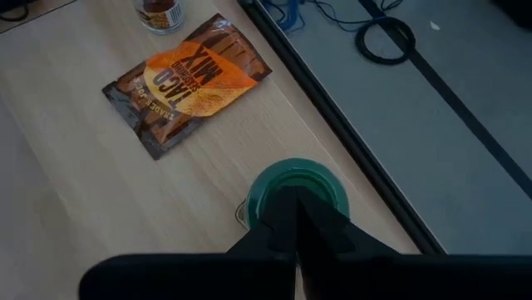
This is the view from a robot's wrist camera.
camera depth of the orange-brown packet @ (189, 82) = 227 mm
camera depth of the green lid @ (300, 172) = 124 mm
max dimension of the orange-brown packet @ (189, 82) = 124 mm
